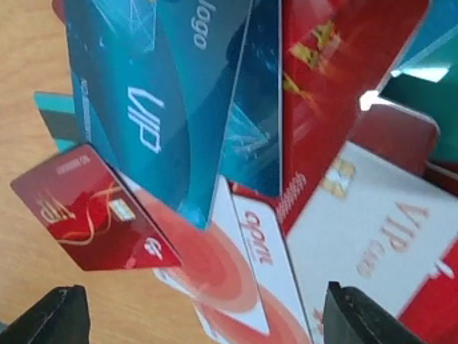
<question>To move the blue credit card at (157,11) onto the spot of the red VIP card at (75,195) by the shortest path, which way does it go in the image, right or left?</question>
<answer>left</answer>
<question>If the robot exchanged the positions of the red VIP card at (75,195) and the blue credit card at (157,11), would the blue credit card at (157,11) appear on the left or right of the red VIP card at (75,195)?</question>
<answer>left</answer>
